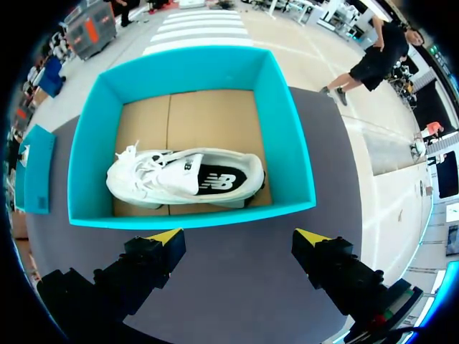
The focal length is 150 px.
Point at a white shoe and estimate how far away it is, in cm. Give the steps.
Pixel: (186, 179)
Opposite edges: (184, 204), (186, 150)
Span in the image = √((186 - 184)² + (204 - 150)²) = 54 px
Actual span ≈ 7.2 cm
Distance = focal length · actual span / span in the image = 150 · 7.2 / 54 = 20.0 cm
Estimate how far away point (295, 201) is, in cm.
21.8
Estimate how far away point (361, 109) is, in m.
1.596
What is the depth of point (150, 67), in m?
0.203
